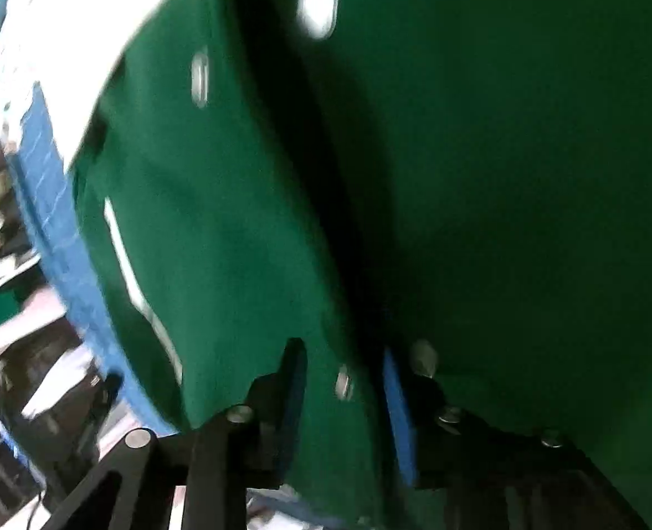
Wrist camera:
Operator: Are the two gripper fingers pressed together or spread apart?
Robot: Spread apart
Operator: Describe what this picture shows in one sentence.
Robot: A close-up of dark green fabric with shiny snap-like buttons fills most of the view, with black gripper fingers at the bottom and a blue surface and blurry clutter at the left.
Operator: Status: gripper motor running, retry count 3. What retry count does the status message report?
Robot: The status message reports a retry count of 3.
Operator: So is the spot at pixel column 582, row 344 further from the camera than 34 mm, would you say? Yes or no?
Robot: Yes.
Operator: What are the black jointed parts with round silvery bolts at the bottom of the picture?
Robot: They are the fingers of a gripper.
